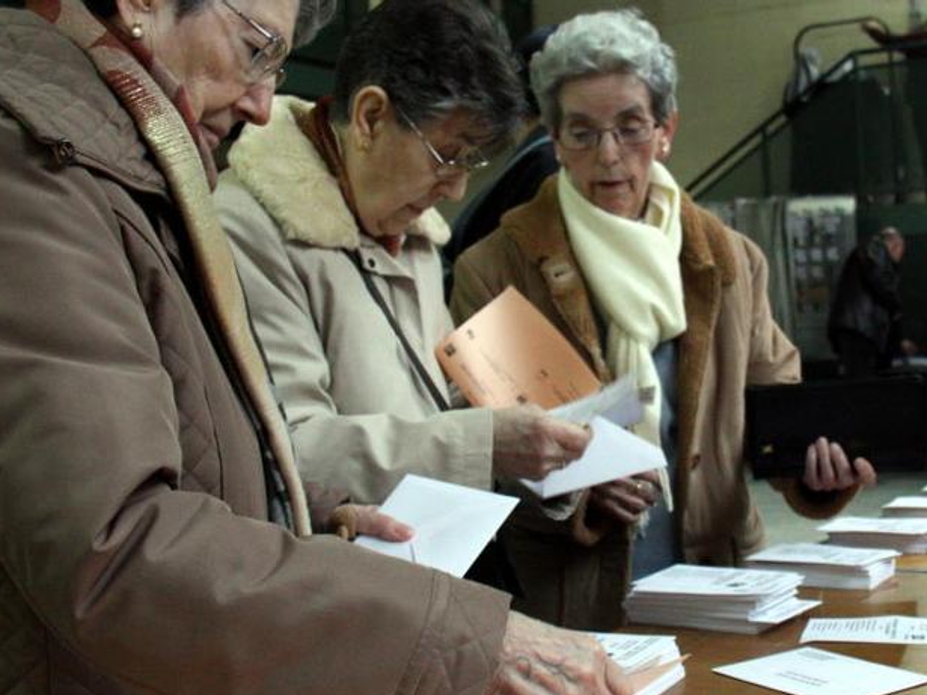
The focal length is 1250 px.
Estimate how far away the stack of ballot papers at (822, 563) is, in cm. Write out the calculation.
Opposite edges: (745, 560), (895, 571)
Physical span: about 25.4 cm
Span in the image = sqrt((895 - 745)^2 + (571 - 560)^2) = 150 px
Distance = focal length * physical span / span in the image = 1250 * 25.4 / 150 = 211.7 cm
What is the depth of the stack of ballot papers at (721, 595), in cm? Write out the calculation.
Opposite edges: (628, 590), (817, 605)
Physical span: about 28.3 cm
Span in the image = sqrt((817 - 628)^2 + (605 - 590)^2) = 190 px
Distance = focal length * physical span / span in the image = 1250 * 28.3 / 190 = 186.2 cm
